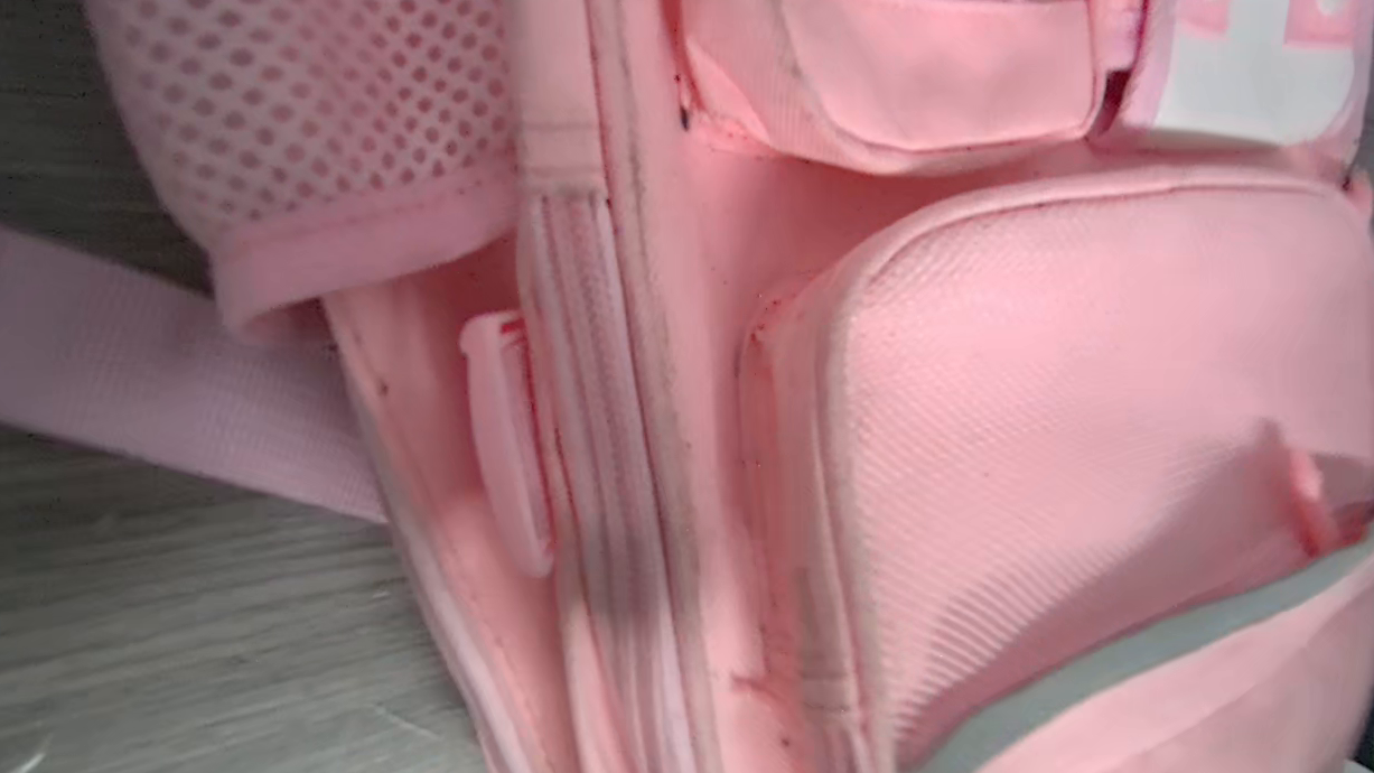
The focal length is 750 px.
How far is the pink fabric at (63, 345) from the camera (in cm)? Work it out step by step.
True size ≈ 2.6 cm
Edges: (37, 432), (90, 258)
Apparent size = √((90 − 37)² + (432 − 258)²) = 182 px
Distance = focal length × true size / apparent size = 750 × 2.6 / 182 = 10.7 cm
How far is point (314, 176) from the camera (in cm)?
8.7
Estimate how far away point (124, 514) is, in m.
0.119
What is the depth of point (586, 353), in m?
0.097
